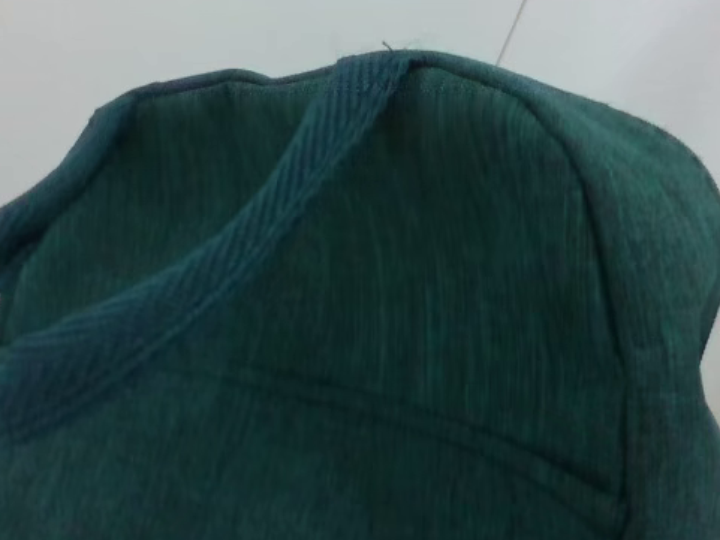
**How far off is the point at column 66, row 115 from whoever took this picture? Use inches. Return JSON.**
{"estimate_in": 16.9}

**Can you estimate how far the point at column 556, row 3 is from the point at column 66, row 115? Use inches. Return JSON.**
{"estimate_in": 16.1}

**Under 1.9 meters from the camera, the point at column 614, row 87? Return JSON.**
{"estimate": true}

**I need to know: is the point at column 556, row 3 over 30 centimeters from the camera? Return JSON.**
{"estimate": true}

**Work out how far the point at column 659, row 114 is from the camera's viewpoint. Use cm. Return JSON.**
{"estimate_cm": 87.4}

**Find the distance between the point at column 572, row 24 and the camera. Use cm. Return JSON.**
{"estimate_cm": 72.0}

